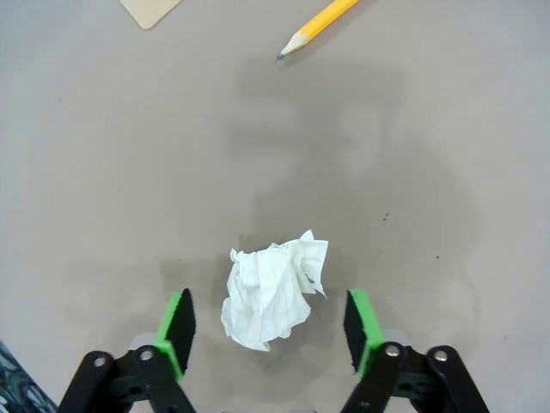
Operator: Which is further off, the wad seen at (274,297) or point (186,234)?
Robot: Farther: point (186,234)
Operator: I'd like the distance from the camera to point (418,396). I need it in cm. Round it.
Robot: About 8 centimeters.
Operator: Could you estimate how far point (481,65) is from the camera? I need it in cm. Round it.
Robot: 12 centimeters from the camera.
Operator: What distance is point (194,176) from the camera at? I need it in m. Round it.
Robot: The camera is 0.15 meters from point (194,176).
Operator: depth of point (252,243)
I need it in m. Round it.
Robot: It's 0.16 meters away.
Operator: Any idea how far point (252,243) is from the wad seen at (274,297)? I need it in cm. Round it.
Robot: Around 4 centimeters, point to point.
